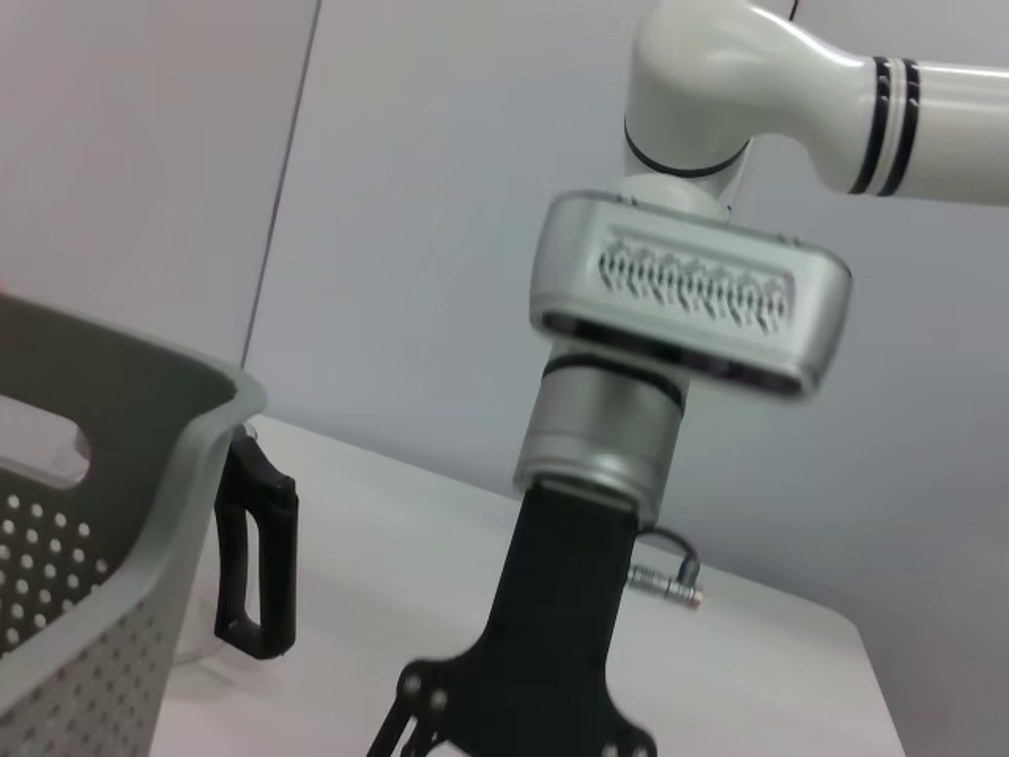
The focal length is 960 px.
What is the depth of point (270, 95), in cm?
85.0
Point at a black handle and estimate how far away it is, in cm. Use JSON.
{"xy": [257, 489], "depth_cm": 47.0}
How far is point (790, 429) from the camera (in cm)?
85.7
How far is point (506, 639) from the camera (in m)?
0.37
